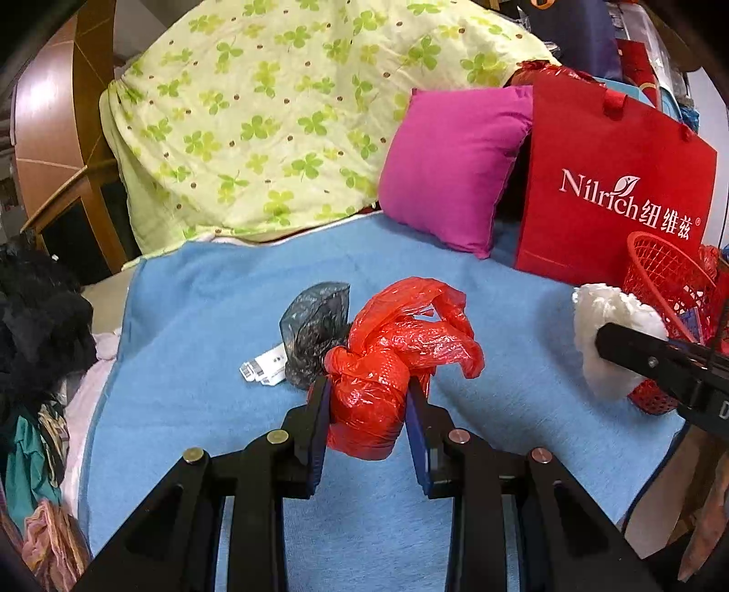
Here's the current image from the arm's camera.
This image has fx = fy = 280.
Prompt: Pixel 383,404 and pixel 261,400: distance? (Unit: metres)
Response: Roughly 0.243 metres.

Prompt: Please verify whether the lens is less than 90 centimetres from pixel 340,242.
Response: yes

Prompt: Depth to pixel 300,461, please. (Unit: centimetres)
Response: Estimated at 7.1 centimetres.

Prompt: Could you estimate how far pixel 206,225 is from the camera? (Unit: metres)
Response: 0.763 metres or so.

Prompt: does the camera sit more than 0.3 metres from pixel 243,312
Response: yes

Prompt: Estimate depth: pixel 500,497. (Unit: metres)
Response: Close to 0.051 metres.

